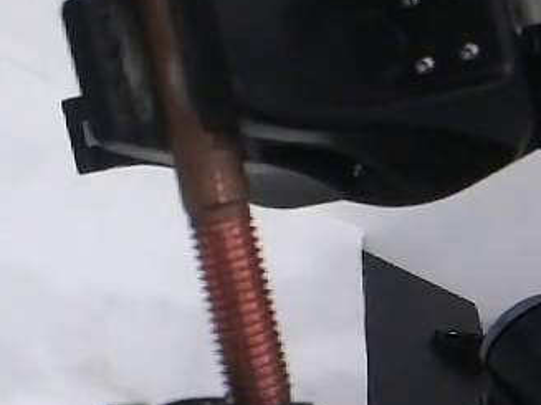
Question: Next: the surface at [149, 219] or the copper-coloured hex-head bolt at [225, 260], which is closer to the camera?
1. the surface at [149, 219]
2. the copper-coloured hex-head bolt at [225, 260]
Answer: 2. the copper-coloured hex-head bolt at [225, 260]

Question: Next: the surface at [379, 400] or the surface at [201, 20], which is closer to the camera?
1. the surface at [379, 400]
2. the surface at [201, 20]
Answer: 2. the surface at [201, 20]

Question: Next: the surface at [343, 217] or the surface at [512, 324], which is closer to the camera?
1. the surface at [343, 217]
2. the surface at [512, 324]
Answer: 2. the surface at [512, 324]

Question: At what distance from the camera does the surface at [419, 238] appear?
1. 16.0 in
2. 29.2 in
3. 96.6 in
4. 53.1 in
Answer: 2. 29.2 in

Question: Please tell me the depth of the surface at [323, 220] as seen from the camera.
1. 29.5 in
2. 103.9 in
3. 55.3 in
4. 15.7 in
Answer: 1. 29.5 in

